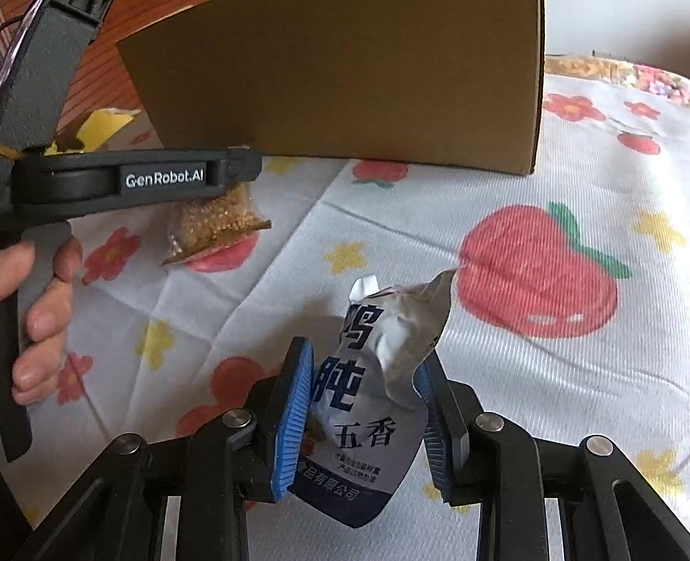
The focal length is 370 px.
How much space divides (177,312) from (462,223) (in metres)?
0.147

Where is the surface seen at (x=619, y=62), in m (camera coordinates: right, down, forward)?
(0.795, -0.617, 0.721)

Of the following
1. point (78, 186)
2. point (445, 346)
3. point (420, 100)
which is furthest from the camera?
point (420, 100)

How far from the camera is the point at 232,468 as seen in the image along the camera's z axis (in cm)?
6.6

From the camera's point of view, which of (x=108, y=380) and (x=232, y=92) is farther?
(x=232, y=92)

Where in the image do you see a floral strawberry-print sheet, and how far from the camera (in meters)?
(582, 367), 0.113 meters

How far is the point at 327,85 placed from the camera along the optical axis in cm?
18.8

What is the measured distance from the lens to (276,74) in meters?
0.192

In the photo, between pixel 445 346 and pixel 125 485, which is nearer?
pixel 125 485

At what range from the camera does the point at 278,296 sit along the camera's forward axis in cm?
16.6

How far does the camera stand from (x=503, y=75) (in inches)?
5.70

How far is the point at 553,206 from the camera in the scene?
6.51 inches

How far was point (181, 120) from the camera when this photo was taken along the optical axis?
0.840 feet

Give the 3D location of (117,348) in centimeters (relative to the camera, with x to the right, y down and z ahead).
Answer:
(-11.8, 3.7, 16.5)

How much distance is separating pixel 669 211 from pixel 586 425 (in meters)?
0.136

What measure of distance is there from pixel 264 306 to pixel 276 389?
3.05 inches

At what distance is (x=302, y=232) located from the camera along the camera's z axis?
0.627ft

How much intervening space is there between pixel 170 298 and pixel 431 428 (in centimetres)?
14.9
